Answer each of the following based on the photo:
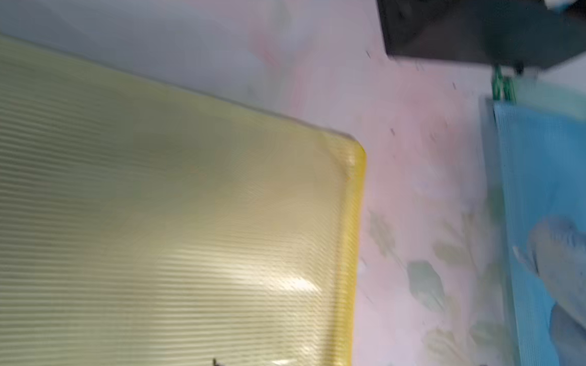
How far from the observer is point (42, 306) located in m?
0.178

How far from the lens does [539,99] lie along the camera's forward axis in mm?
346

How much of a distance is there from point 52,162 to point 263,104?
110 mm

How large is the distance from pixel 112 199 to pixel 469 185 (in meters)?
0.270

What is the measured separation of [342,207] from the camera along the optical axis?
0.241m

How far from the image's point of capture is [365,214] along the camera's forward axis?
248mm

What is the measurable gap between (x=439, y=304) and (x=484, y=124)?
16.9cm

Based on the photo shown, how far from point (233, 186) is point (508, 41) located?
26.3cm

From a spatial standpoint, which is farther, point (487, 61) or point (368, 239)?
point (487, 61)

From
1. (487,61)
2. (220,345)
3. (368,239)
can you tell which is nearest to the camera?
(220,345)

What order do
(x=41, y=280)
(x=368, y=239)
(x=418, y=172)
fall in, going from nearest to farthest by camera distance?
(x=41, y=280) < (x=368, y=239) < (x=418, y=172)

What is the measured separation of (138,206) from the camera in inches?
7.75

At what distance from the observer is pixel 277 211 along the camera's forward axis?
0.223 meters

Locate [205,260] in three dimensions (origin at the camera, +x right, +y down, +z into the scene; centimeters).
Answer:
(-4.6, 4.1, 20.4)

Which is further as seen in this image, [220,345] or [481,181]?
[481,181]

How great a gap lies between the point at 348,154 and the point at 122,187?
5.46 inches

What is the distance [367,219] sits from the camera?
0.247 metres

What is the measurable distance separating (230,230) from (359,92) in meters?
0.135

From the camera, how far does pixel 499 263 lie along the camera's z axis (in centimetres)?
29.6

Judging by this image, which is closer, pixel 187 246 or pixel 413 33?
pixel 187 246

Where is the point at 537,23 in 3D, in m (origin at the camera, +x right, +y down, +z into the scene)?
(0.202, -0.123, 0.252)

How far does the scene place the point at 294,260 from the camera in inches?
8.75

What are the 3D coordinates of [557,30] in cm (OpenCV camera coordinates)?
(23.4, -12.6, 26.8)
